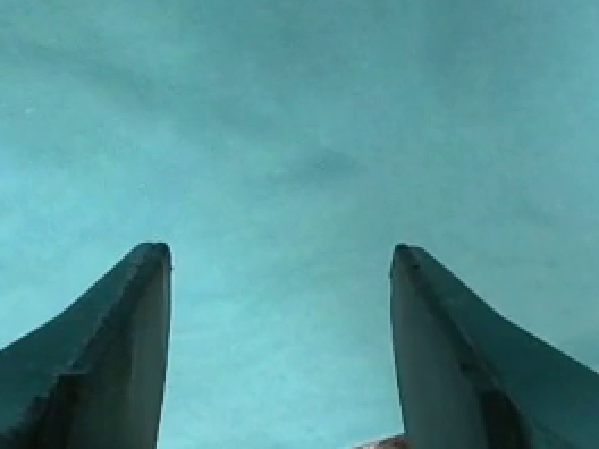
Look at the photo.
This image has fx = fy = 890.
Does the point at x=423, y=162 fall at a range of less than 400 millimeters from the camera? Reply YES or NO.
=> YES
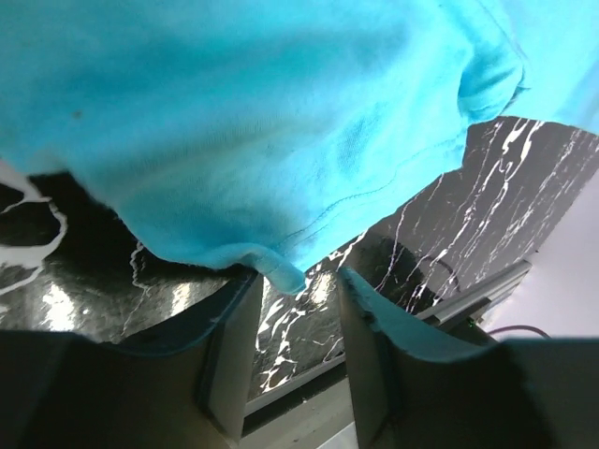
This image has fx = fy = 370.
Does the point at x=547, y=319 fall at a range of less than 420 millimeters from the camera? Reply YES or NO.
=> NO
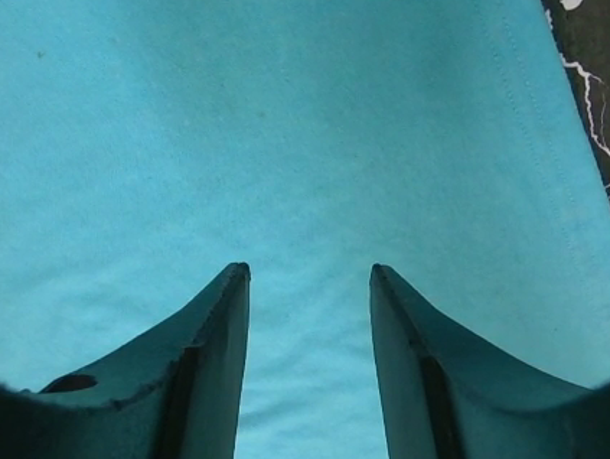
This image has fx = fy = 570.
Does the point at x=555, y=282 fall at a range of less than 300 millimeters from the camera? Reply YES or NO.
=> YES
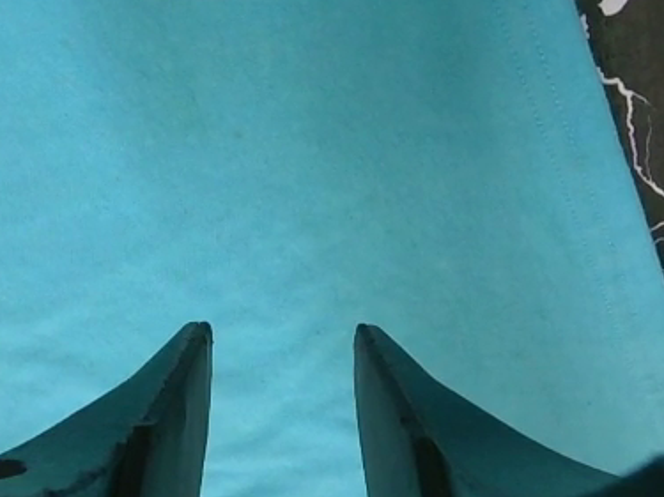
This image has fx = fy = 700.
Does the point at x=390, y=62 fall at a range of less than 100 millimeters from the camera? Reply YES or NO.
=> NO
